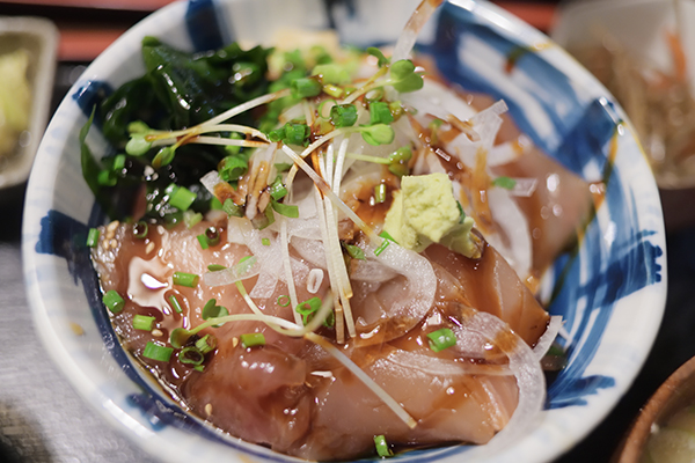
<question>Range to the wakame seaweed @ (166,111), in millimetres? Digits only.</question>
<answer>176</answer>
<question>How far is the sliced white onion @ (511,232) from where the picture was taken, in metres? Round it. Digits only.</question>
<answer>0.18</answer>
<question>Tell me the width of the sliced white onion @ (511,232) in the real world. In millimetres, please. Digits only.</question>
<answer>12</answer>
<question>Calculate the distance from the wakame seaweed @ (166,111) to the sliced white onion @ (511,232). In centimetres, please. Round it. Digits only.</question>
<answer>10</answer>
